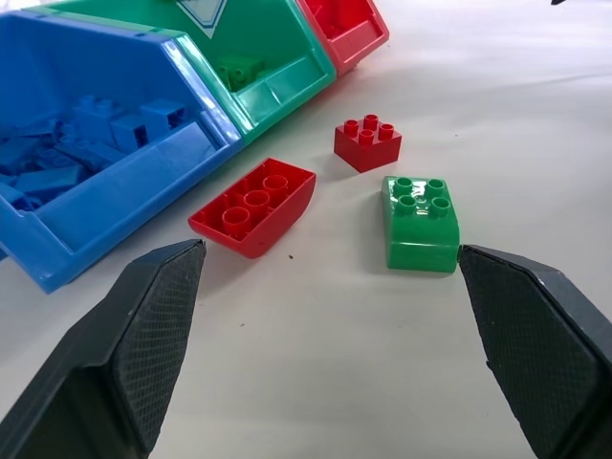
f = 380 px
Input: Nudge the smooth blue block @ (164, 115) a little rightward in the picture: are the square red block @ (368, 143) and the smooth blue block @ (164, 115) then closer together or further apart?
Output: Closer together
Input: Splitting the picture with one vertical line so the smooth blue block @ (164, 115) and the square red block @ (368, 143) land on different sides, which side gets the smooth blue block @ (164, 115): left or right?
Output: Left
